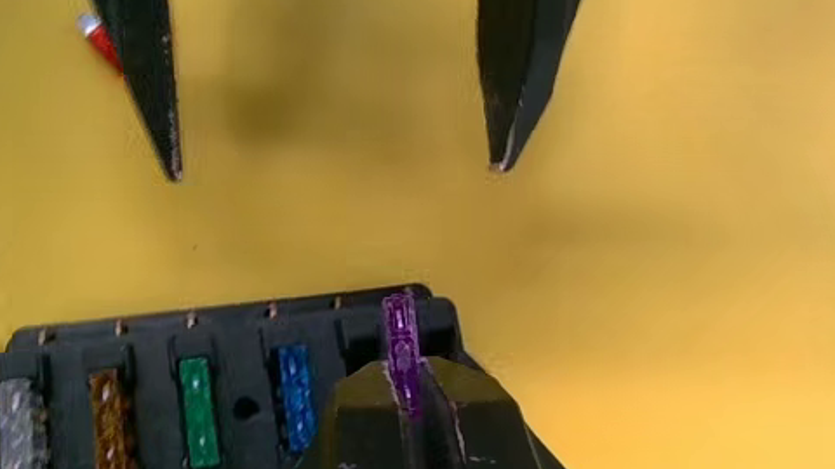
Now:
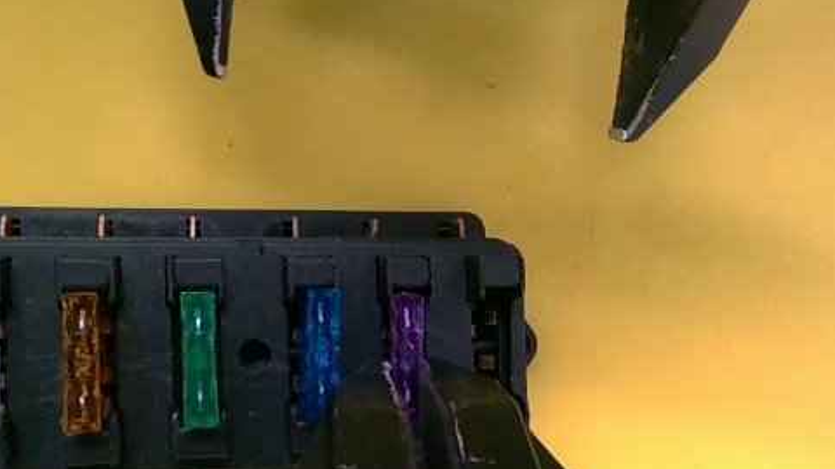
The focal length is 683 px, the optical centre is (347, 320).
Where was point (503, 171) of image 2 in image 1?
[430, 220]
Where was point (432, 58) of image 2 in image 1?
[352, 144]
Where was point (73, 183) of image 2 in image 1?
[80, 300]
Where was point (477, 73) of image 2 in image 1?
[391, 149]
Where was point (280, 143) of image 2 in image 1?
[244, 235]
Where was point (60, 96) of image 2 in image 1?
[57, 233]
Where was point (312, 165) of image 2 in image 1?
[273, 247]
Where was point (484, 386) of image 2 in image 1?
on the gripper
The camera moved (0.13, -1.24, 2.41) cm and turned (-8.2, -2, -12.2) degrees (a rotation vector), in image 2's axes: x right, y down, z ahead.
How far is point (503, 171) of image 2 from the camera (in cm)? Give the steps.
In image 1: (430, 220)
Lens distortion: small
Without the rotation = (430, 220) rotated by (8.2, 2, 12.2) degrees = (488, 141)
Parallax in y = 141 − 171 = -30 px
Pixels from centre = 141 − 320 = -179 px
Depth = (focal length × move down − pixels from centre × move ahead) / parallax = (683 × (-1.24) − (-179) × 2.41) / (-30) = (-846.92 − (-431.39)) / (-30) = -415.53 / (-30) = 13.9 cm
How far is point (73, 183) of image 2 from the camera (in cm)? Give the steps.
In image 1: (80, 300)
Lens distortion: small
Without the rotation = (80, 300) rotated by (8.2, 2, 12.2) degrees = (123, 148)
Parallax in x = 123 − 73 = 50 px
Pixels from centre = 123 − 347 = -224 px
Depth = (focal length × move right − pixels from centre × move ahead) / parallax = (683 × 0.13 − (-224) × 2.41) / 50 = (88.79 − (-539.84)) / 50 = 628.63 / 50 = 12.6 cm
